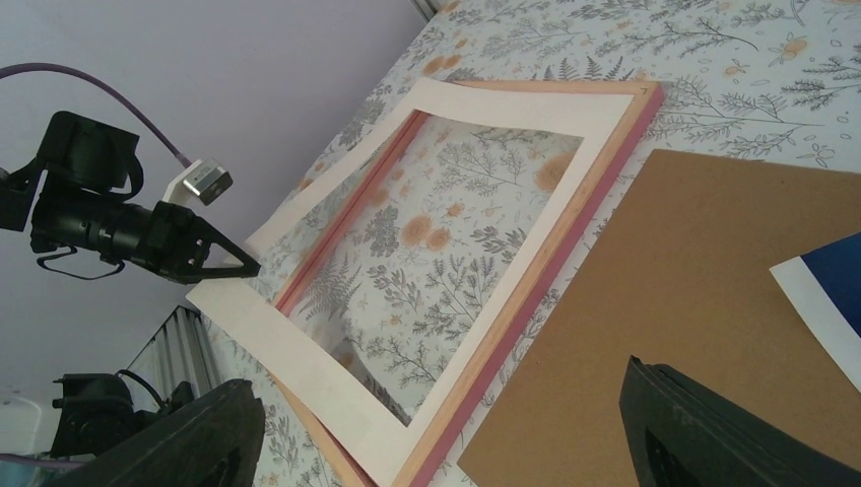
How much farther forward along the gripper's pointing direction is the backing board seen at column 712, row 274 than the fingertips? 18.8 centimeters more.
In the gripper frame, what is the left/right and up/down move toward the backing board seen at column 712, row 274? The gripper should go 18.1 centimeters right and 7.0 centimeters down.
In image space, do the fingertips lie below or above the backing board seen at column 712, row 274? In the camera image, the fingertips are below the backing board seen at column 712, row 274.
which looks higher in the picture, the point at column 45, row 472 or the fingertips The fingertips are higher in the picture.
